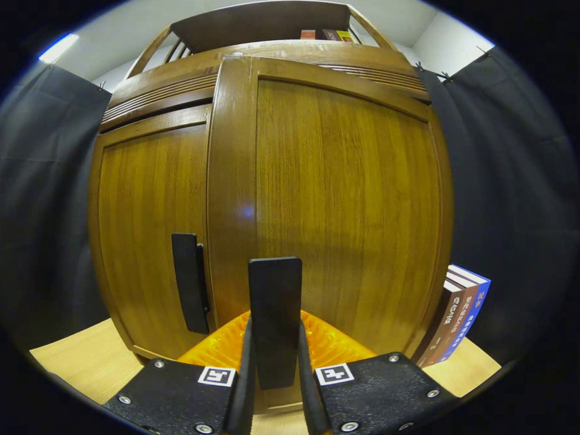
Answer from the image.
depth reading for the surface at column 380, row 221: 20.5 cm
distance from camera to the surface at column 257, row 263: 11.7 cm
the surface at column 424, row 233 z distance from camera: 22.2 cm
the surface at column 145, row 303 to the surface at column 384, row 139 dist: 44.0 cm
